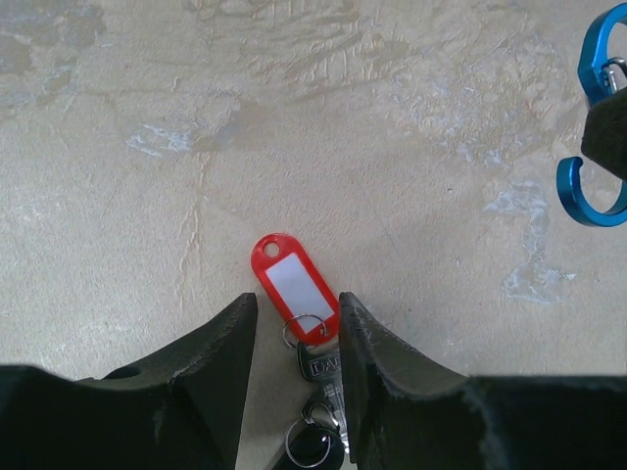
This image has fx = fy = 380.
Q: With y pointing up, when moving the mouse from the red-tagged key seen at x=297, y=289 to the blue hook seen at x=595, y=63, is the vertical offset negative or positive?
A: Positive.
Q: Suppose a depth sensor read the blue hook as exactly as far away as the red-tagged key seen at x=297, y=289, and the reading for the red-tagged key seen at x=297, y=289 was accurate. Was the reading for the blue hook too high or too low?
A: Too high.
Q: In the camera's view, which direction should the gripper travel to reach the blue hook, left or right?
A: Right.
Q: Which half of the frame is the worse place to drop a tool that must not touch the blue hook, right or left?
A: Right.
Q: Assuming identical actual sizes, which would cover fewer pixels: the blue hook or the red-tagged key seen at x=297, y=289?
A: The red-tagged key.
